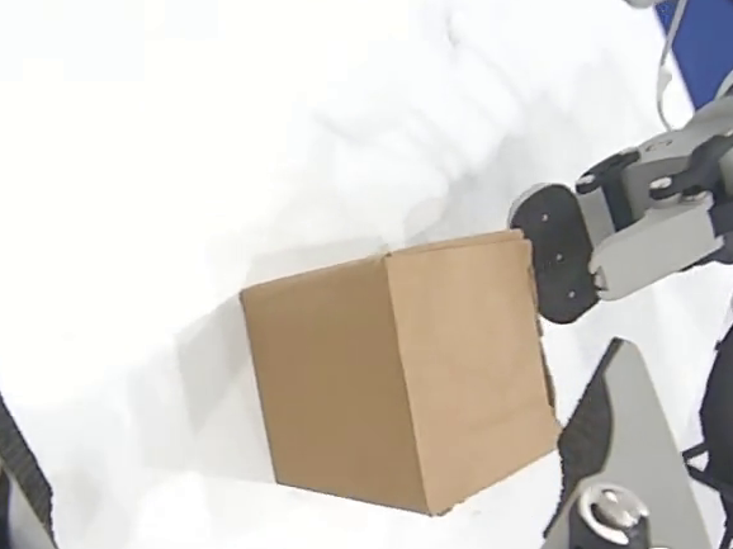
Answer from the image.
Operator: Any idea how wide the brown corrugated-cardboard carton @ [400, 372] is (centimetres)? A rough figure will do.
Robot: 11
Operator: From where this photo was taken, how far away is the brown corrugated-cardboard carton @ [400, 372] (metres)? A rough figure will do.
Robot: 0.18
